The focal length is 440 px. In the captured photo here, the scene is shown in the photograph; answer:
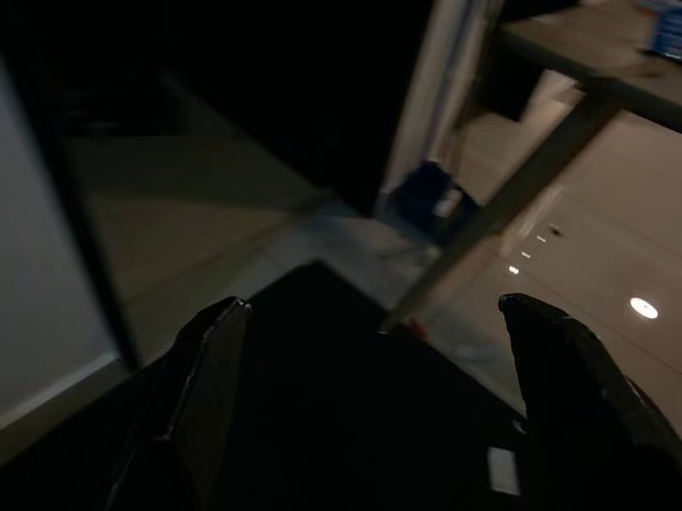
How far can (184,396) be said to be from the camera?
71mm

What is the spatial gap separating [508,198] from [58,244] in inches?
26.71

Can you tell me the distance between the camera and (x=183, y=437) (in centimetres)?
6.6

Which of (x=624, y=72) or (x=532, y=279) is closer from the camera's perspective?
(x=624, y=72)

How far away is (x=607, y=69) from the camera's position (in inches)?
20.79

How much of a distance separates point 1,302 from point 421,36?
0.892 metres

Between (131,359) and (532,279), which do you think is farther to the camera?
(532,279)

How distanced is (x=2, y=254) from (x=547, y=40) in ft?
2.458

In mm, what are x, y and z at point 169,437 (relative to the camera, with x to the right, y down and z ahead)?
(-26, 27, 64)

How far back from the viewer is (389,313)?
103.5 cm

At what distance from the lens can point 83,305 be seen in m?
0.688

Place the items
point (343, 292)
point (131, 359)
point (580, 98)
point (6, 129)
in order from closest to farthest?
1. point (6, 129)
2. point (580, 98)
3. point (131, 359)
4. point (343, 292)

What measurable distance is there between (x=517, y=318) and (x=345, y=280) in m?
0.976

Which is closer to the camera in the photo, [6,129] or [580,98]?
[6,129]

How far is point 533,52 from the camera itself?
1.844ft

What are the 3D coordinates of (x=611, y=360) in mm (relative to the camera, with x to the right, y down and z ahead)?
(46, 19, 75)

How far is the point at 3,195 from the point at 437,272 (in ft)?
2.268

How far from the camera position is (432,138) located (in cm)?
125.5

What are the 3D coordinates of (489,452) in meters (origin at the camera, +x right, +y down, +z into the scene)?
(0.281, 0.392, 0.846)

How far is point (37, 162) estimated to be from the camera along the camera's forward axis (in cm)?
50.5

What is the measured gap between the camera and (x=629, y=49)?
600 millimetres

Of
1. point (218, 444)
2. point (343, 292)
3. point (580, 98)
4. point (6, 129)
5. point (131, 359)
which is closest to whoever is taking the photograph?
point (218, 444)

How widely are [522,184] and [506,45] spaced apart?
0.211 metres
